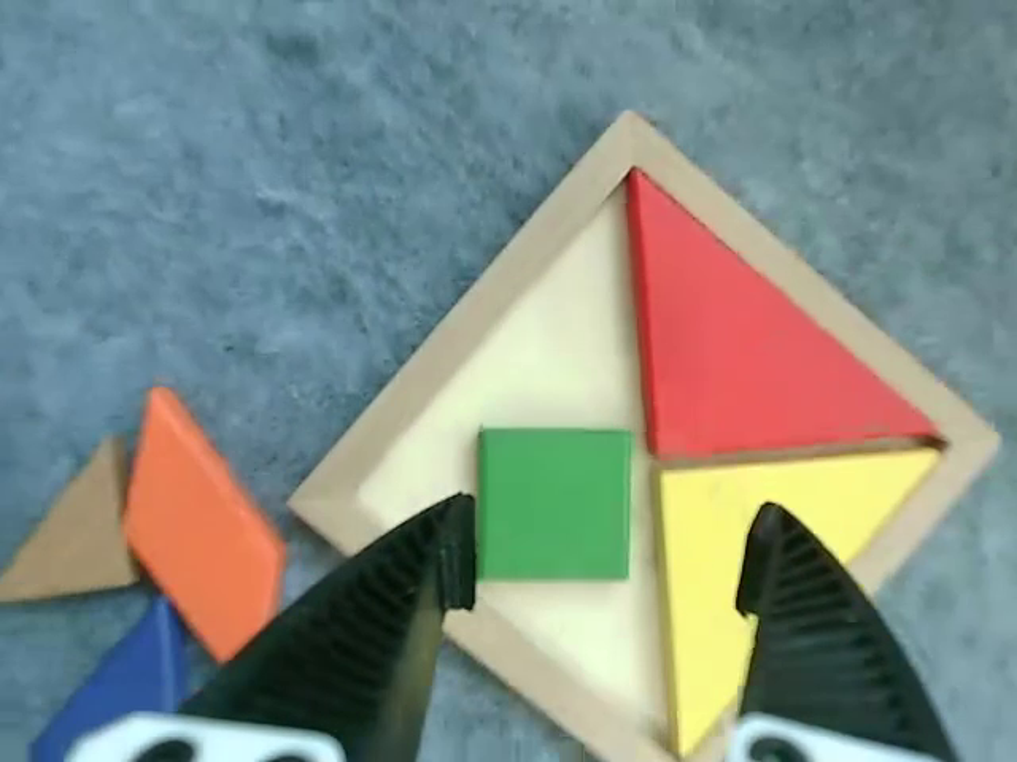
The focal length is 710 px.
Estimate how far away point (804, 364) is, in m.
0.17
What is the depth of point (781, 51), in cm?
17.7
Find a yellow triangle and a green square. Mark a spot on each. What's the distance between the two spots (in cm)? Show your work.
Yellow triangle: pixel (707, 548), depth ≈ 16.6 cm
Green square: pixel (552, 504), depth ≈ 16.3 cm
Gap in the image plane ≈ 3.8 cm
Depth gap = 16.6 - 16.3 = 0.3 cm
Straight-line distance = √(gap in the image plane² + depth gap²) = √(3.8² + 0.3²) = 3.8 cm
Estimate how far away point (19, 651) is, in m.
0.17
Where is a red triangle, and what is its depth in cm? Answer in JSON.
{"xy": [725, 342], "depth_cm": 16.6}
